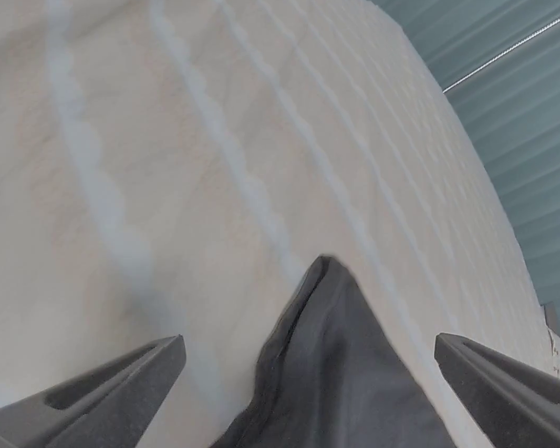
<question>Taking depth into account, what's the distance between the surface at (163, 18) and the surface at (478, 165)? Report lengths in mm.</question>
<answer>Approx. 969 mm</answer>
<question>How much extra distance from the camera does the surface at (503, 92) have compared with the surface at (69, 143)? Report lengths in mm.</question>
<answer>Approx. 812 mm</answer>
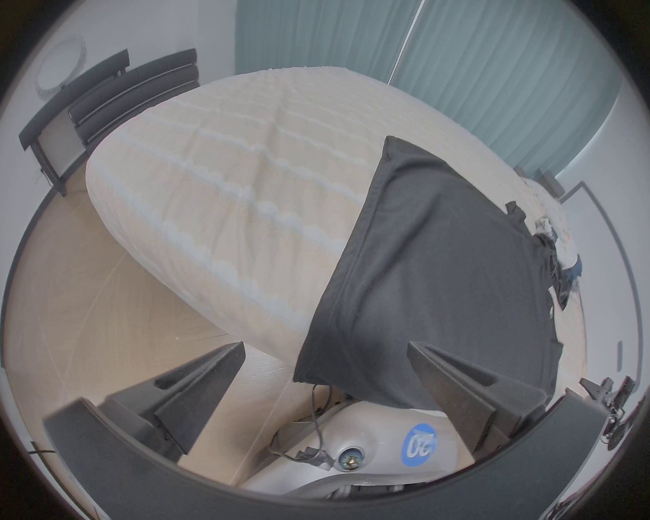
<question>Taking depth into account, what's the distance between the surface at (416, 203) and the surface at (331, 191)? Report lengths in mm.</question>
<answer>Approx. 118 mm</answer>
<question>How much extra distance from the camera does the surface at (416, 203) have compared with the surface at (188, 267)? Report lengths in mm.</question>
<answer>Approx. 75 mm</answer>
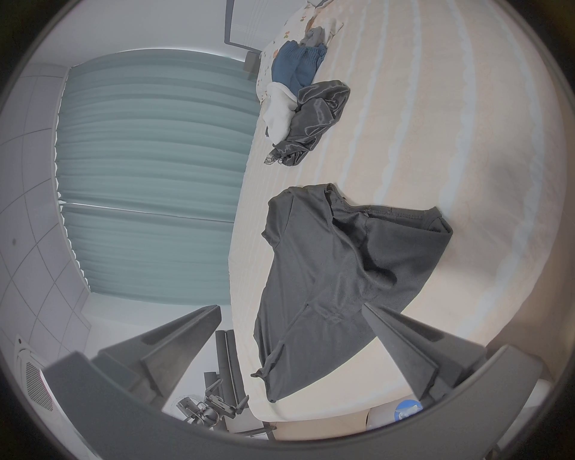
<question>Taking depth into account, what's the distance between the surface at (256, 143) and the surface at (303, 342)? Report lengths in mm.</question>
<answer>Approx. 1064 mm</answer>
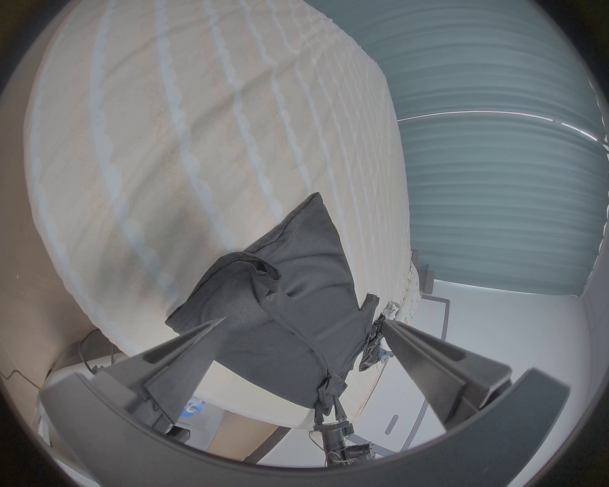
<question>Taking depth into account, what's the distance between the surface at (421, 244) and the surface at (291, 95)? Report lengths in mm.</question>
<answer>Approx. 1904 mm</answer>
